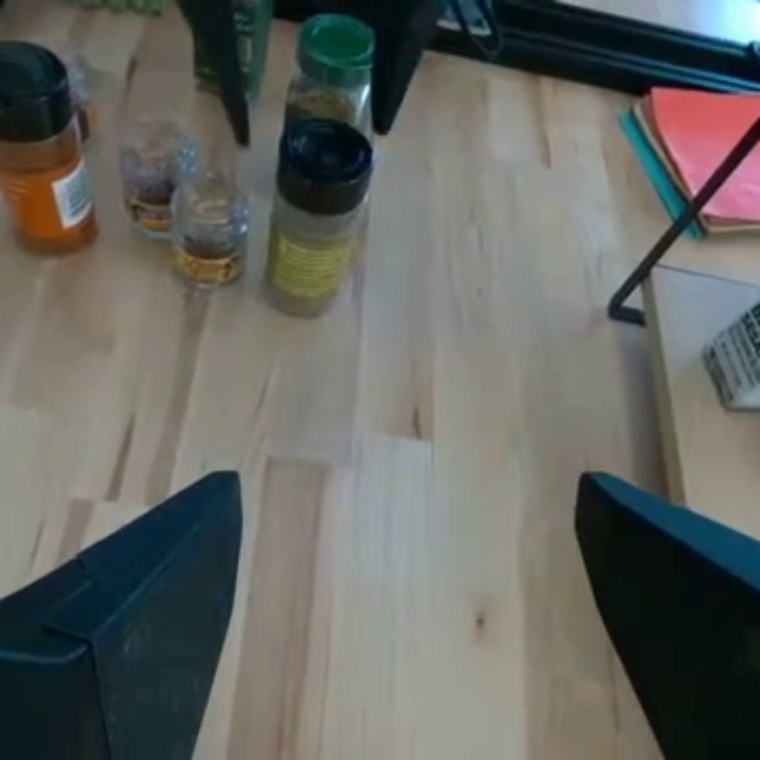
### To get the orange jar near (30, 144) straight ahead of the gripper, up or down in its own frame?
Move up.

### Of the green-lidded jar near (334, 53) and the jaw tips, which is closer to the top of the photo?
The green-lidded jar near (334, 53) is nearer the top of the photo than the jaw tips.

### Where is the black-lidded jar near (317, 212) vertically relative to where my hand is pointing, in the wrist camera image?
2.0 centimetres up.

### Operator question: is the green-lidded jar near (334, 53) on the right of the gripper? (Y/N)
N

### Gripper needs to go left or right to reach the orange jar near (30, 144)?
Left, judging by the image.

